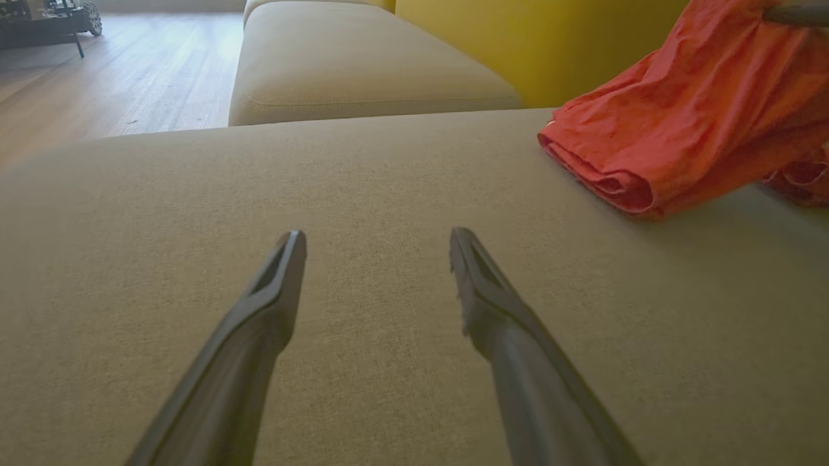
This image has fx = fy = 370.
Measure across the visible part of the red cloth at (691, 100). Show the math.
True span ≈ 14.3 cm
Endpoints: (652, 53), (757, 179)
Apparent span = √((757 - 652)² + (179 - 53)²) = 164 px
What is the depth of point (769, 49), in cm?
27.6
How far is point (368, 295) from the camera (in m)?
0.23
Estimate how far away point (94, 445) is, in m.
0.16
